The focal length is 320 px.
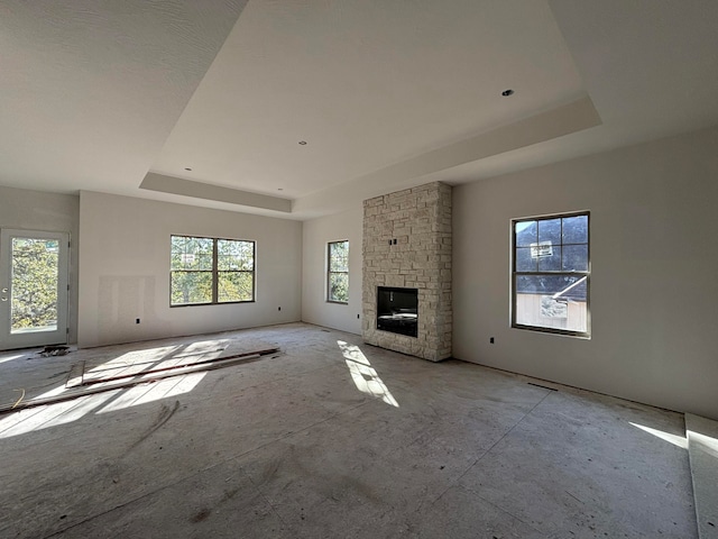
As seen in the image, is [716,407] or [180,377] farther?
[180,377]

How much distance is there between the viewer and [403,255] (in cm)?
577

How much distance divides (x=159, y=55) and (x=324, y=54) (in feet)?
3.93

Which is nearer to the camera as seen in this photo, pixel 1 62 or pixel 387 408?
pixel 1 62

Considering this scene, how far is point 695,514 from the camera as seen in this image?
1976 millimetres

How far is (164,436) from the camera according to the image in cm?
285

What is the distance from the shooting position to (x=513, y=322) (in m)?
4.72

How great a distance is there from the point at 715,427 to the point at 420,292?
3545 mm

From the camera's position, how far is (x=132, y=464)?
2.44m

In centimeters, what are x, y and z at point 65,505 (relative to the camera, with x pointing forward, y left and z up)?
(200, 184, -148)

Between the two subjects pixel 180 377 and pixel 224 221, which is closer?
pixel 180 377

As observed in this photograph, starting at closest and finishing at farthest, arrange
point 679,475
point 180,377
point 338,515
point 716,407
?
point 338,515, point 679,475, point 716,407, point 180,377

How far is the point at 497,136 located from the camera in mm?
3990

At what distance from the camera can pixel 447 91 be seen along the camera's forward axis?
3.14m

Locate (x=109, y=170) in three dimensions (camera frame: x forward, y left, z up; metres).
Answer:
(4.75, 3.72, 1.48)

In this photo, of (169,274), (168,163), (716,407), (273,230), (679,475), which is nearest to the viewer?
(679,475)

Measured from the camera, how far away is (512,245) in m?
4.76

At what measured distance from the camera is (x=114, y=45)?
212cm

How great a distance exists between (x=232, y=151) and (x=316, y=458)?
13.9ft

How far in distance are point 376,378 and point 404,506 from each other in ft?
7.71

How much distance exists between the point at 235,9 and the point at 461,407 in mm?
3884

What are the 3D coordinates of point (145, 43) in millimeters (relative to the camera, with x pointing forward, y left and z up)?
(2098, 1407, 1488)

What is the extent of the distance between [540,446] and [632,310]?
6.97 ft
